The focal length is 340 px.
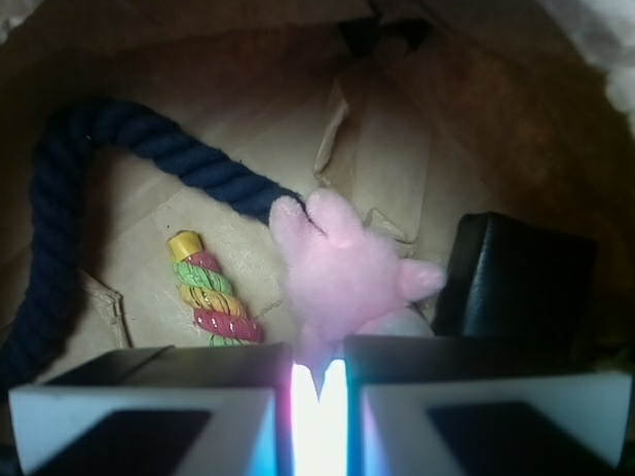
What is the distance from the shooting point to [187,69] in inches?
5.37

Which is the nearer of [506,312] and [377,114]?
[506,312]

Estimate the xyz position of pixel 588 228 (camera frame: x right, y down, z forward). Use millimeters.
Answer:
(97, -3, 117)

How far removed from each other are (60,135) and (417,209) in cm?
13.9

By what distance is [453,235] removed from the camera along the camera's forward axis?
133 mm

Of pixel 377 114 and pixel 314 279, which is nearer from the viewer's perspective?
pixel 314 279

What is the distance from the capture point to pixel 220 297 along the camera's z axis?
125 millimetres

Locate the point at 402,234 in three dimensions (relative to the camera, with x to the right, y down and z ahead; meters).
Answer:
(0.033, -0.001, 0.134)

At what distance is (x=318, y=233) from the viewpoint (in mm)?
111

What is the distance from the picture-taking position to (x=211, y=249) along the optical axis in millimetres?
142

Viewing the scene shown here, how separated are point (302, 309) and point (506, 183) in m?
0.092

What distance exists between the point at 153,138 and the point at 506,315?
140mm

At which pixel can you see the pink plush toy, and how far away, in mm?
(347, 278), 107 mm

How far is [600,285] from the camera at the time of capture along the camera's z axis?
0.112 m

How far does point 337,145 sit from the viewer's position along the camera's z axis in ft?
0.454

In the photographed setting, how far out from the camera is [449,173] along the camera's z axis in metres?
0.135

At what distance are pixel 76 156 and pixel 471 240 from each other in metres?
0.148

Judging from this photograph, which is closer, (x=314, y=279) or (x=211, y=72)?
(x=314, y=279)
